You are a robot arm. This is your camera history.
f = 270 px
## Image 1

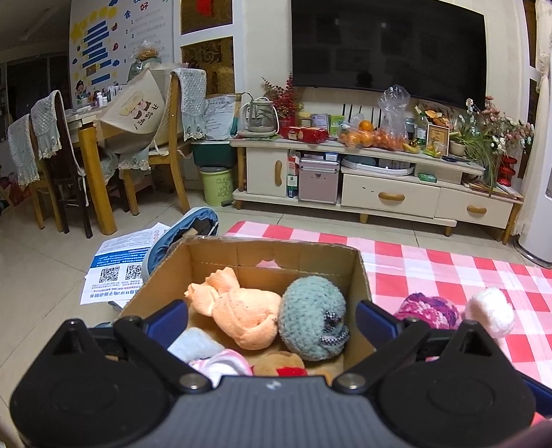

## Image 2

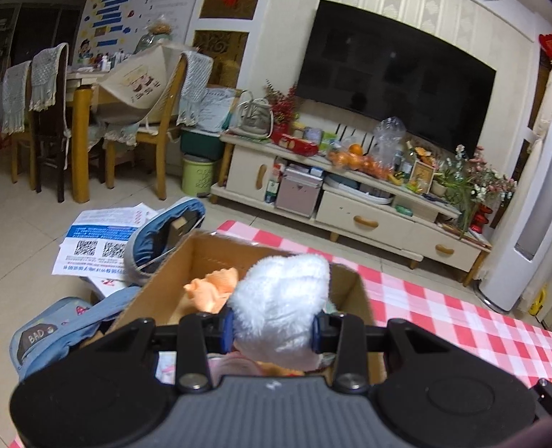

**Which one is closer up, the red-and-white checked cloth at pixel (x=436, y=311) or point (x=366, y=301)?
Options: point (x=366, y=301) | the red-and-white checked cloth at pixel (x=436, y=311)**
point (x=366, y=301)

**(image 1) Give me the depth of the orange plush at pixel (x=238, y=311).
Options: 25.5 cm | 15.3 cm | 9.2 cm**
25.5 cm

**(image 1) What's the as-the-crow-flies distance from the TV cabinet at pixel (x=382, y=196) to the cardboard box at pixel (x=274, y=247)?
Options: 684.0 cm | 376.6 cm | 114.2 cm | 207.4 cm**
114.2 cm

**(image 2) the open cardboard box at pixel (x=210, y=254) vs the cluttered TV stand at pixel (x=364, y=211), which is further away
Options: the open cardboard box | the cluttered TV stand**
the cluttered TV stand

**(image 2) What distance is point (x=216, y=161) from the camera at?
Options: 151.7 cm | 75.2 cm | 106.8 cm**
151.7 cm

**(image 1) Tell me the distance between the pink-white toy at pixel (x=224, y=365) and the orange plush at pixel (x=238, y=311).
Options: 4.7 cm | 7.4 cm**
7.4 cm

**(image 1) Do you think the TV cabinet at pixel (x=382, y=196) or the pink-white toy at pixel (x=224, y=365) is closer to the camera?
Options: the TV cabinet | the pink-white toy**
the pink-white toy

